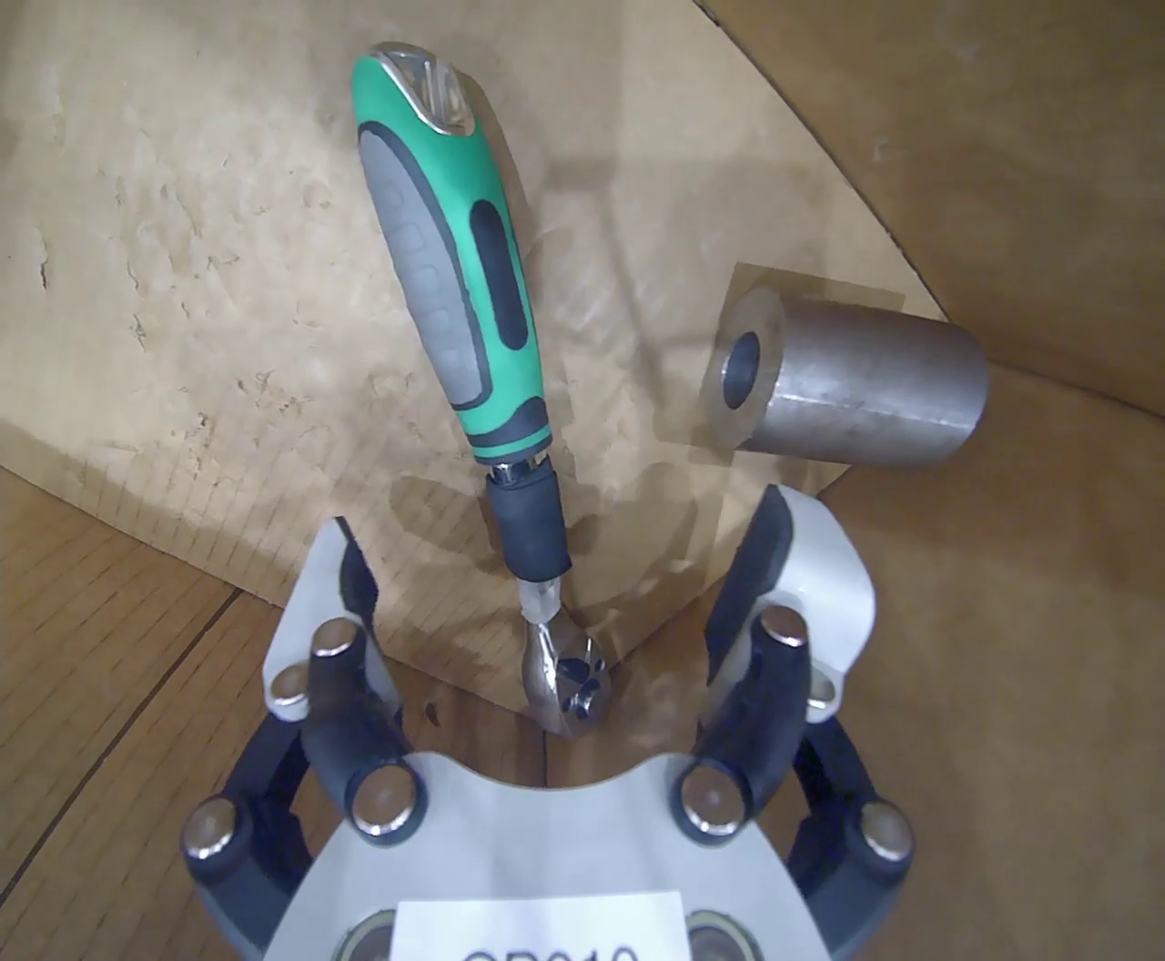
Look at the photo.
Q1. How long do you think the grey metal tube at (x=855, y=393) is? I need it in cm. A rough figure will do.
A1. About 7 centimeters

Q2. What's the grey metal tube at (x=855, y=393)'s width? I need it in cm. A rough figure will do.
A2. About 4 centimeters

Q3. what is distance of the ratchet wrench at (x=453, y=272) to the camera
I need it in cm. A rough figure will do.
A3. About 9 centimeters

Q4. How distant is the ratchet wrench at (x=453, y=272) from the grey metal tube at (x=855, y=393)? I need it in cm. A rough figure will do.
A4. About 9 centimeters

